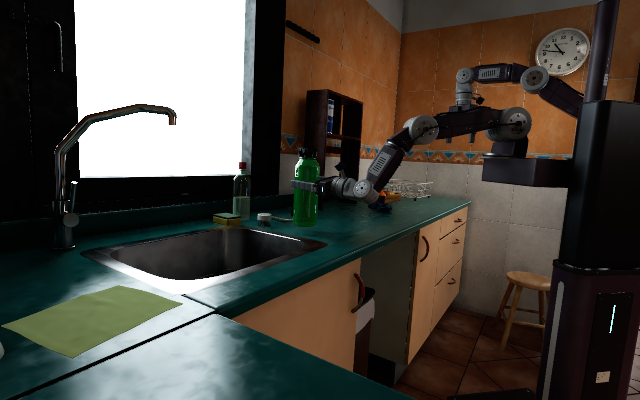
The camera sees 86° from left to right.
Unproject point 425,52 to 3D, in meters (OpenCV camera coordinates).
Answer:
(0.864, -1.208, 2.806)

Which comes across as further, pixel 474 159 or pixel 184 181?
pixel 474 159

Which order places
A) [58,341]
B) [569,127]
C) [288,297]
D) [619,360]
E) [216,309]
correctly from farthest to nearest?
1. [569,127]
2. [619,360]
3. [288,297]
4. [216,309]
5. [58,341]

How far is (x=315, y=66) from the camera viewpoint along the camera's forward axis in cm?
192.5

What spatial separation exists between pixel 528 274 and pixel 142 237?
2384 millimetres

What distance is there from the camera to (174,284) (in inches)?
27.13

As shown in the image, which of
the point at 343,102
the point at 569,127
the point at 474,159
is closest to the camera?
the point at 343,102

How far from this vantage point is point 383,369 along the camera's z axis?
1925 millimetres

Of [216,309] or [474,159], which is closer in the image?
[216,309]

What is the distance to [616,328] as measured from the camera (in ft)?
3.134

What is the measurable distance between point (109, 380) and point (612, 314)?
119.0cm

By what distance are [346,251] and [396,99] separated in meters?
2.282

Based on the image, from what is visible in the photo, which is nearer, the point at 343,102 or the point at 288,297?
the point at 288,297

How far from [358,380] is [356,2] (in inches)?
92.75

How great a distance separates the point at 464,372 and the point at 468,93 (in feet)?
5.004

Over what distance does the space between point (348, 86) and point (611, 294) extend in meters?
1.770

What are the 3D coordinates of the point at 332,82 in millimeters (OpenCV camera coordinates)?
(76, -717, 2091)

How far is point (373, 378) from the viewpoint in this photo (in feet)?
6.035

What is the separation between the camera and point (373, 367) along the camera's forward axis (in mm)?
1937

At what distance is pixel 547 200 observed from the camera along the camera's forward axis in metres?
2.425

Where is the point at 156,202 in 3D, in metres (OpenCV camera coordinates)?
(-0.574, 0.009, 1.203)

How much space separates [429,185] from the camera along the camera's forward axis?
9.405 feet

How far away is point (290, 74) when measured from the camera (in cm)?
175.2
